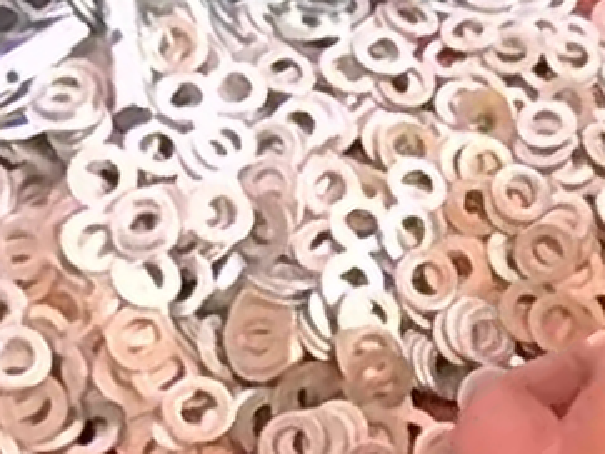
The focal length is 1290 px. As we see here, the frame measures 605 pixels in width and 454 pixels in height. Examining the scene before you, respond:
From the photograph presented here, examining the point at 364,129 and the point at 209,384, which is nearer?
the point at 209,384

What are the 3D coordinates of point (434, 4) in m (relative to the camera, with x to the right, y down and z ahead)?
(0.037, -0.063, 0.362)

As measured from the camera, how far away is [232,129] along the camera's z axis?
32.4 cm

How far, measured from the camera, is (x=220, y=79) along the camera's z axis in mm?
329

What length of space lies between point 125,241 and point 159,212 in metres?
0.010

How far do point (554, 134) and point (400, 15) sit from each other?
0.057 metres

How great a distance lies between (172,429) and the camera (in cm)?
29.8

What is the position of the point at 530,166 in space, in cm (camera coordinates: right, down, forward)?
(5.9, -1.6, 32.9)

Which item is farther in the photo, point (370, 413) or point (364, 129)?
point (364, 129)

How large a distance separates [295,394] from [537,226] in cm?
7.4

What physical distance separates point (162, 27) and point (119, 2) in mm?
14

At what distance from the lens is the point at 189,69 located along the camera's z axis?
332 millimetres

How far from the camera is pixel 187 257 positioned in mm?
309

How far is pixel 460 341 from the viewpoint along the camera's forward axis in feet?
1.022

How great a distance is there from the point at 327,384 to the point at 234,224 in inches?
1.76

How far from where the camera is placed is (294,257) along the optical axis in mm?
314

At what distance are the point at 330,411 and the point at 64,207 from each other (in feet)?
0.261

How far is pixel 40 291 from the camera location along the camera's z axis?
1.023 ft

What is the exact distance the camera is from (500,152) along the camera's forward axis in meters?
0.333

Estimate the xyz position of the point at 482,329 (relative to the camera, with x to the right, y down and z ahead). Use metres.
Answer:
(0.044, 0.025, 0.313)
